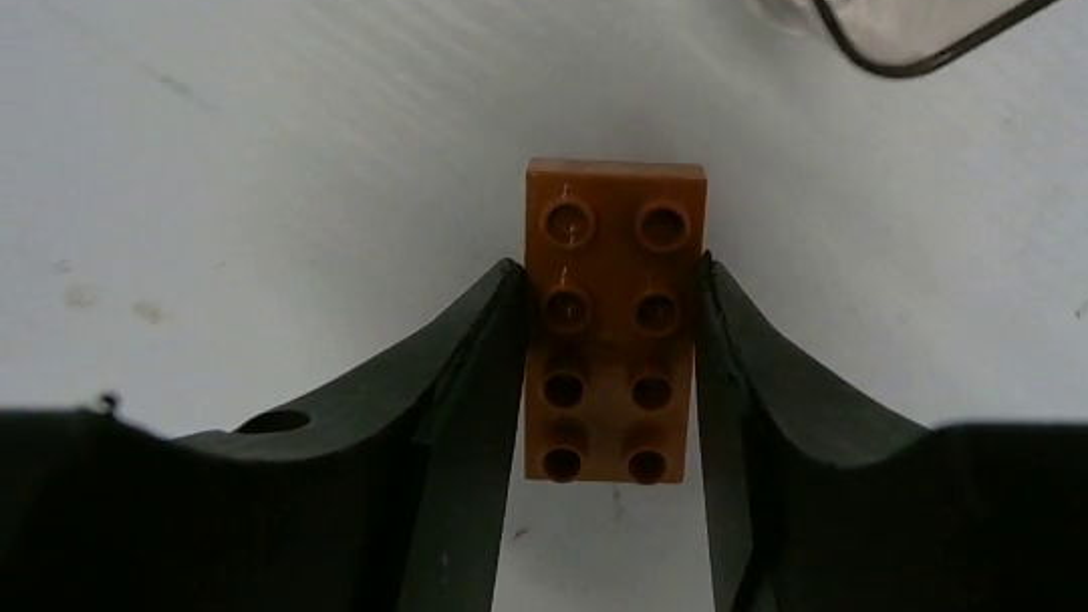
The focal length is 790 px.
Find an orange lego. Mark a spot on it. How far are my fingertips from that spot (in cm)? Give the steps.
Where the fingertips would meet: at (611, 278), depth ~ 14.9 cm
Orange lego: at (611, 228), depth ~ 14.0 cm
Forward = object depth - fingertip depth = 14.0 - 14.9 = -0.9 cm
Right of the fingertips ~ 0.0 cm
Down from the fingertips ~ -1.0 cm
Straight-line distance = sqrt(forward**2 + right**2 + down**2) = sqrt((-0.9)**2 + 0.0**2 + (-1.0)**2) = 1.3 cm
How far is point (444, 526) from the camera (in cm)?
7.1
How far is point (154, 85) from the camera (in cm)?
16.1
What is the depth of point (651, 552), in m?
0.199
